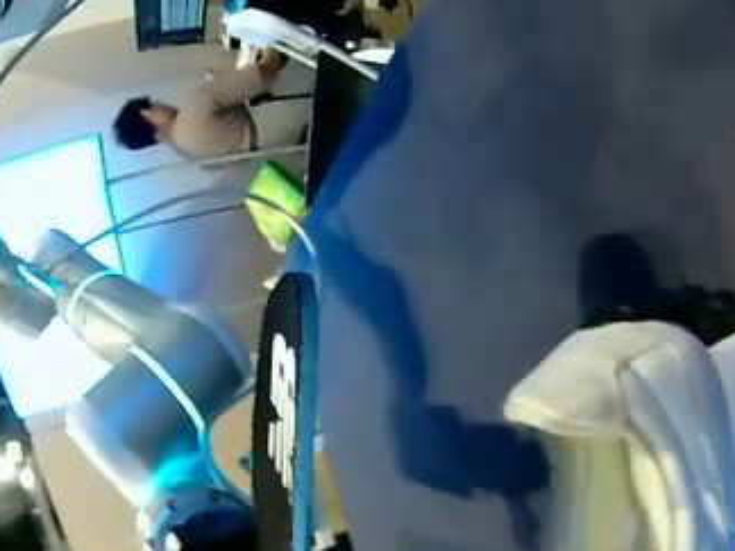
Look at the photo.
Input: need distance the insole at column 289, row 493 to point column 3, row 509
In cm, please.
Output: Looks like 765.6 centimeters.
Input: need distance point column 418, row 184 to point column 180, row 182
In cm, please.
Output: Looks like 175.5 centimeters.
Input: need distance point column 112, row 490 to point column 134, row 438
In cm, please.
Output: Looks like 198.2 centimeters.
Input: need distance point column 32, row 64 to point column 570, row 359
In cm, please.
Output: Looks like 290.1 centimeters.
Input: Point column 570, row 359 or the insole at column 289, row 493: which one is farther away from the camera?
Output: The more distant is point column 570, row 359.
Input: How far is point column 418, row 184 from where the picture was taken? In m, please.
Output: About 0.438 meters.
